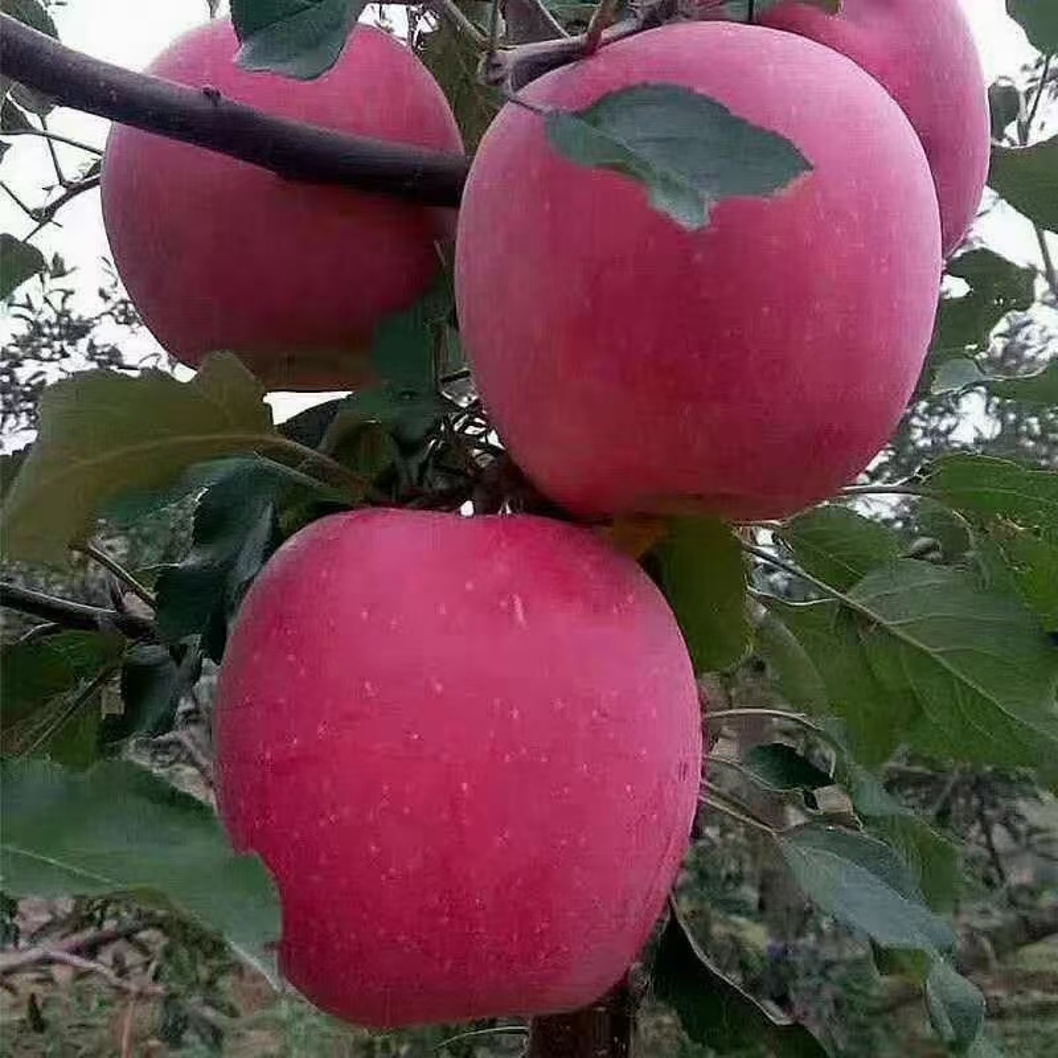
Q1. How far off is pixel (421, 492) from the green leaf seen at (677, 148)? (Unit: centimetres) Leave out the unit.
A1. 12.4

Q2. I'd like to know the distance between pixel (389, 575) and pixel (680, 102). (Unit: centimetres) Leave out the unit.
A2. 10.8

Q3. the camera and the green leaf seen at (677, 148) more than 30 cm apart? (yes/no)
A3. yes

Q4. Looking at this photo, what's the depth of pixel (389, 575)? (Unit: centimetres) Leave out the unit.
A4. 41.9

